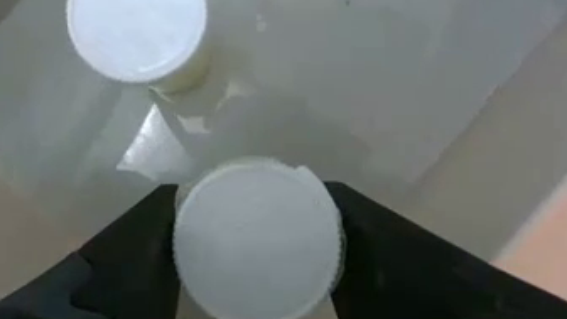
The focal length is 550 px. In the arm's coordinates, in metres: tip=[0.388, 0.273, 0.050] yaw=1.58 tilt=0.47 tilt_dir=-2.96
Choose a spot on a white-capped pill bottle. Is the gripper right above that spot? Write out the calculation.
White-capped pill bottle: at (259, 243)
Where the gripper would land: (257, 209)
Error right in the picture ≈ 0.001 m
Error up in the picture ≈ -0.005 m
Picture right, in the arm's axes = (cos(yaw), sin(yaw)) = (cos(1.58), sin(1.58)) = (-0.009, 1.000)
Picture up, in the arm's axes = (-sin(yaw), cos(yaw)) = (-1.000, -0.009)
Move = error right · picture right + error up · picture up = 0.001 · (-0.009, 1.000) + (-0.005) · (-1.000, -0.009) = (0.005, 0.001) m
New position = tip + move = (0.388, 0.273) + (0.005, 0.001) = (0.393, 0.274) m
Distance to move = √(0.005² + 0.001²) = 0.005 m
Lined up (within 0.02 m)? 0.005 < 0.02, so yes
